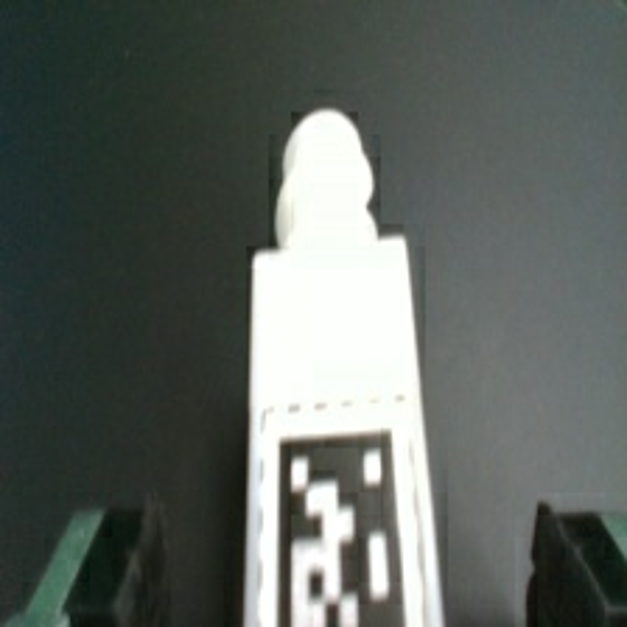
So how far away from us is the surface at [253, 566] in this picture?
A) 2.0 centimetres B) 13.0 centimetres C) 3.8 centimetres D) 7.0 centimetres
D
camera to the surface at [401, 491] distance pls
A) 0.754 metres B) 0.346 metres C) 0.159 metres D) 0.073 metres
D
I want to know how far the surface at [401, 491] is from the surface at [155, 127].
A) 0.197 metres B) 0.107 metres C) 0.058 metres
B
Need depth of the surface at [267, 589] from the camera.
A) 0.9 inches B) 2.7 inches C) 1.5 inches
B
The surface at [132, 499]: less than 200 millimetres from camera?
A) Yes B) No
A
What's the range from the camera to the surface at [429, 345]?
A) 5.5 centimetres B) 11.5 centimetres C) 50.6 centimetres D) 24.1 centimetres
B
